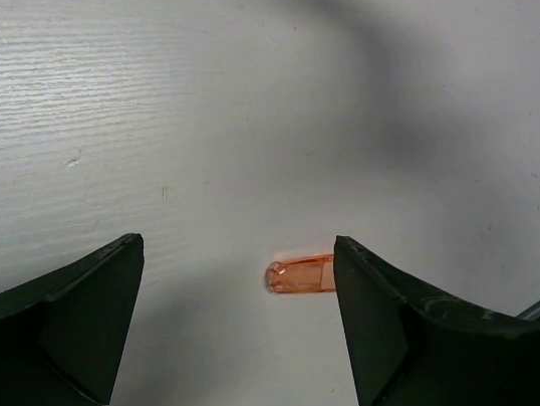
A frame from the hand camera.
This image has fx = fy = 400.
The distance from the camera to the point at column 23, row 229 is 177 mm.
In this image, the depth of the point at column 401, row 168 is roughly 320 mm.
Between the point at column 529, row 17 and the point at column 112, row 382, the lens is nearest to the point at column 112, row 382.
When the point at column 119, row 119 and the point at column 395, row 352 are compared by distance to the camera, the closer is the point at column 395, row 352.
